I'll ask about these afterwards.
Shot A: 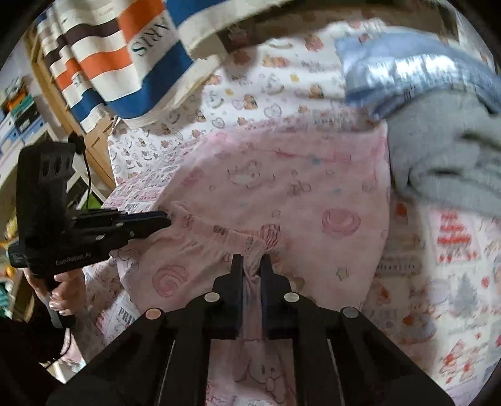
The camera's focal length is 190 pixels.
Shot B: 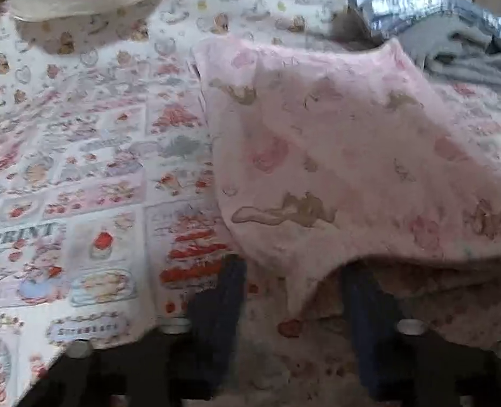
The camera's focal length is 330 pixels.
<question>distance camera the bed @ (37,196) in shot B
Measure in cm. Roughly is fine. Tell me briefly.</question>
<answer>20 centimetres.</answer>
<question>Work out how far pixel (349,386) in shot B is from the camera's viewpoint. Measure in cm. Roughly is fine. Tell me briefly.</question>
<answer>Approximately 11 centimetres.</answer>
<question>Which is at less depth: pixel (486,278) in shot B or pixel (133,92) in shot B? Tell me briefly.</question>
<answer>Pixel (486,278) in shot B is nearer.</answer>
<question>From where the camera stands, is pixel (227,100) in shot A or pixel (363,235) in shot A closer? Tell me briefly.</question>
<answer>Pixel (363,235) in shot A is nearer the lens.</answer>
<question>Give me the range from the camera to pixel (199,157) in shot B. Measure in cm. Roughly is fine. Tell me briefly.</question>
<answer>Its depth is about 23 centimetres.</answer>
